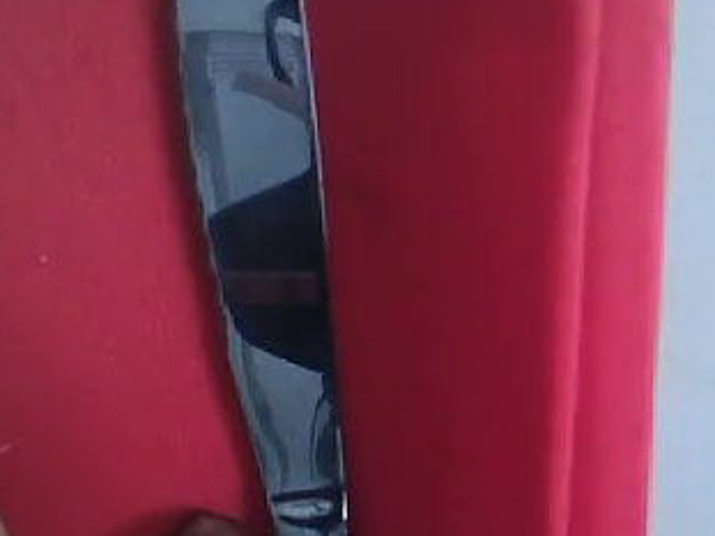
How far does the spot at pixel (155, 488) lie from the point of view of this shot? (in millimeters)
156
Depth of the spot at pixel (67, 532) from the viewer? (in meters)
0.16
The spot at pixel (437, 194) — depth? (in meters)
0.14
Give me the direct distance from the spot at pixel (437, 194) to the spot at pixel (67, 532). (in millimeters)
69
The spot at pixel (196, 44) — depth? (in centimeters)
14
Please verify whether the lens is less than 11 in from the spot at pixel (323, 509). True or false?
True
